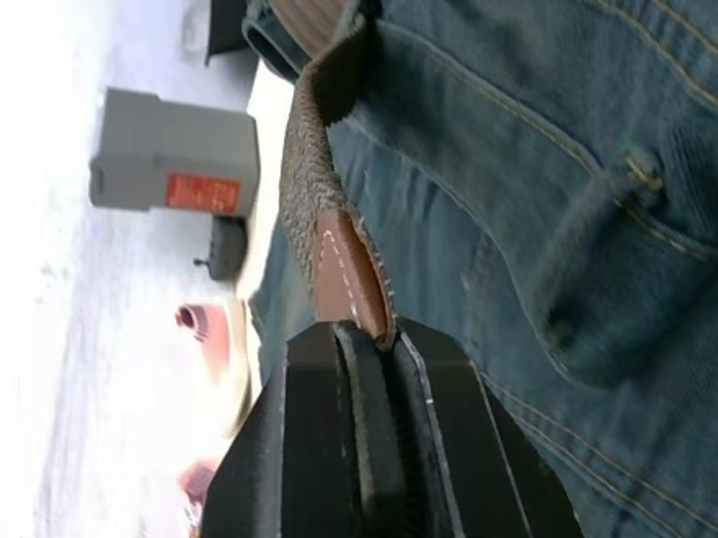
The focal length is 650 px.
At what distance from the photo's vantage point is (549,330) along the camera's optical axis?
0.161 meters

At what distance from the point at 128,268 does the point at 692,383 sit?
717 mm

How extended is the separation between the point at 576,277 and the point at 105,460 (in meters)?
0.602

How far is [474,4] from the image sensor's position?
0.222 metres

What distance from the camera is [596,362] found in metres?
0.150

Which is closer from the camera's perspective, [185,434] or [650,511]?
[650,511]

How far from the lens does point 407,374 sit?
7.7 centimetres

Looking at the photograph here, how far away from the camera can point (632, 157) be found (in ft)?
0.469

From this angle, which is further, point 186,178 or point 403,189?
point 186,178

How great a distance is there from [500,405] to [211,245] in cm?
69.8

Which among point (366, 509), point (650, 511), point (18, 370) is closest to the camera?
point (366, 509)

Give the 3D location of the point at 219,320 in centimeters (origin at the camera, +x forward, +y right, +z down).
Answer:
(69.1, -15.3, 5.6)

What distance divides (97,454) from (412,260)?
1.648ft

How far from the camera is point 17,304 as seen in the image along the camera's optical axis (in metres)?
0.702

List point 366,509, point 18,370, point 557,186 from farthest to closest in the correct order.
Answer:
point 18,370
point 557,186
point 366,509

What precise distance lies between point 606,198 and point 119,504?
60.4 cm

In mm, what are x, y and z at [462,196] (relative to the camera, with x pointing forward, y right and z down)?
(223, 35, -25)

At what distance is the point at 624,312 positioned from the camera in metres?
0.144

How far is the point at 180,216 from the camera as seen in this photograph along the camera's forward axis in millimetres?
814

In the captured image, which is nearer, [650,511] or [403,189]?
[650,511]

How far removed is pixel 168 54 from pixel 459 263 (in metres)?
0.867

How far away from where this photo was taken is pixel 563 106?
6.86 inches

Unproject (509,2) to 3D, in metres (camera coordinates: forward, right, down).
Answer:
(0.203, 0.047, -0.083)
